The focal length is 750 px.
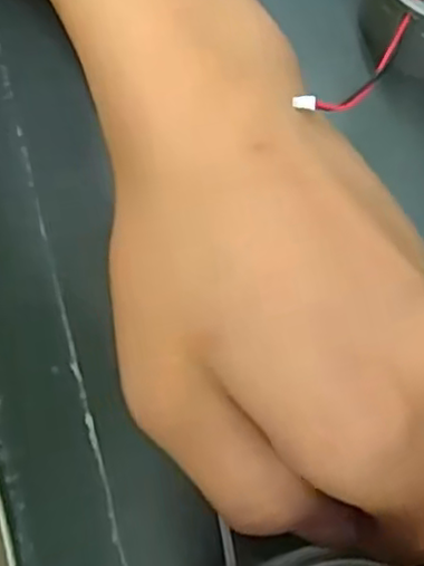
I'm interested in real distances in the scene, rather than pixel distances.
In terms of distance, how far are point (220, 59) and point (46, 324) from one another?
9.9cm

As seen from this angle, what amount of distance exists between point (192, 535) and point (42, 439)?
0.159ft

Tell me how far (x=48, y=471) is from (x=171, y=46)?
12.4 centimetres

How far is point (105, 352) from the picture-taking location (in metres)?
0.223

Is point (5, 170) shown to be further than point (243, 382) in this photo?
Yes

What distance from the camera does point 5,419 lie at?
22.5 centimetres

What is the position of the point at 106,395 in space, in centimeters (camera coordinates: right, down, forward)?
(-2.8, 2.9, 22.2)

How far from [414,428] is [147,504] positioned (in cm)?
10.7

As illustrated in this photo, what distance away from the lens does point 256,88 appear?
159 mm

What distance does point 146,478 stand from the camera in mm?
223

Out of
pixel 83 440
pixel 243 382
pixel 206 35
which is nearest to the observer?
pixel 243 382

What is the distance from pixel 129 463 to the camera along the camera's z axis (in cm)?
22.2

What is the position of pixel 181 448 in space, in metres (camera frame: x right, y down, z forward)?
(-0.005, 0.030, 0.150)

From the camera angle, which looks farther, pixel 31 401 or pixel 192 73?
pixel 31 401

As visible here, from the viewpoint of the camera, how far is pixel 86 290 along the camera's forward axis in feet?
0.734

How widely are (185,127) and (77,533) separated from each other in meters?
0.121

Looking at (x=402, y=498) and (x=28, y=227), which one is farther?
(x=28, y=227)

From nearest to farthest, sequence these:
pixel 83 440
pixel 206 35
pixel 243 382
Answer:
pixel 243 382
pixel 206 35
pixel 83 440

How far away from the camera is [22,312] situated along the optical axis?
22.4 cm

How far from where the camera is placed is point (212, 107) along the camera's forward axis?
15.5 centimetres

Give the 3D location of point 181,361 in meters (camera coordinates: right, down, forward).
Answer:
(-0.005, 0.013, 0.143)

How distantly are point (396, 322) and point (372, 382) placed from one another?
0.013 metres

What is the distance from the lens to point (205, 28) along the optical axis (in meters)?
0.160
